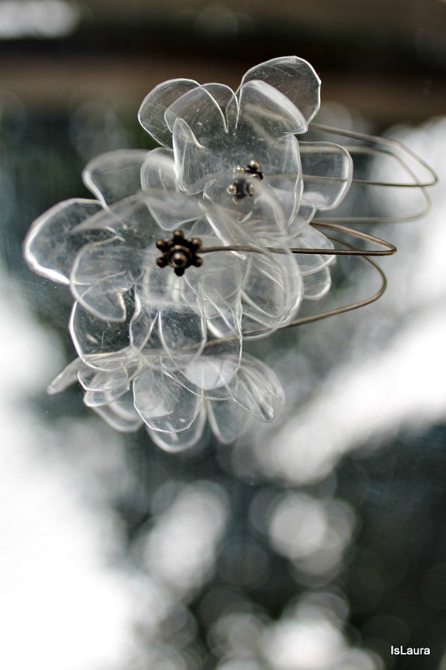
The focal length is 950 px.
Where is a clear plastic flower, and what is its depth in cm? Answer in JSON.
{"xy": [151, 289], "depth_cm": 14.6}
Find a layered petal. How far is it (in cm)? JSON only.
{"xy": [60, 238], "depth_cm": 14.4}
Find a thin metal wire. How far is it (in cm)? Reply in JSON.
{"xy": [319, 251], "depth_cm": 15.2}
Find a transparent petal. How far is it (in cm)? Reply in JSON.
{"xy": [170, 318], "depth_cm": 14.7}
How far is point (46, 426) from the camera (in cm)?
21.9
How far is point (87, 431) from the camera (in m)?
0.22
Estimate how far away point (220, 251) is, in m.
0.15
